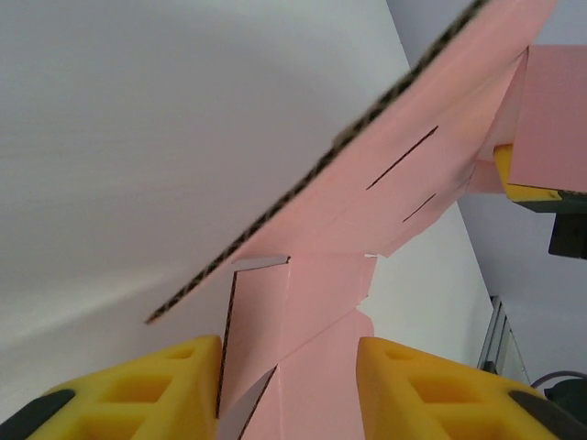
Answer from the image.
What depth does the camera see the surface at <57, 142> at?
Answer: ~0.16 metres
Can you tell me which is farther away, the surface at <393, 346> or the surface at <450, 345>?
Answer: the surface at <450, 345>
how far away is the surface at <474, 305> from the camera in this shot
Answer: ~0.58 metres
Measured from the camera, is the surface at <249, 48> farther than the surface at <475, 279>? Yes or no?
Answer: no
